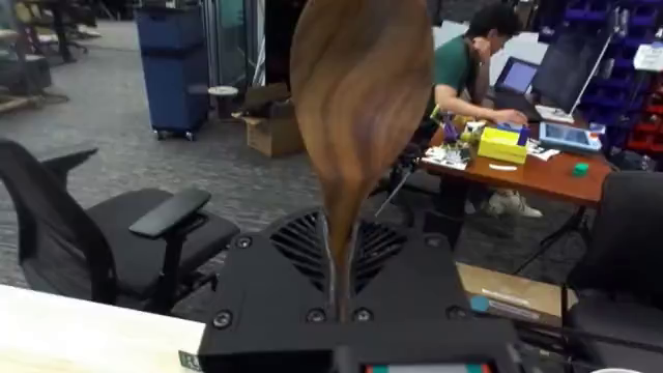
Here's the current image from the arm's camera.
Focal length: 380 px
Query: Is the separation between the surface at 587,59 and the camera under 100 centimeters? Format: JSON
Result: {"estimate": false}
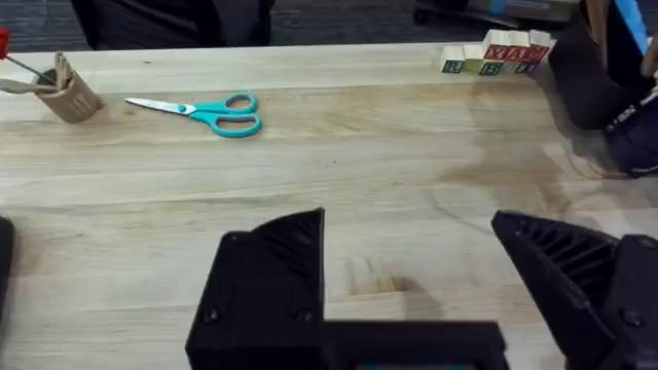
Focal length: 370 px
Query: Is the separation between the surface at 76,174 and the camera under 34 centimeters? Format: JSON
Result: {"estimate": false}
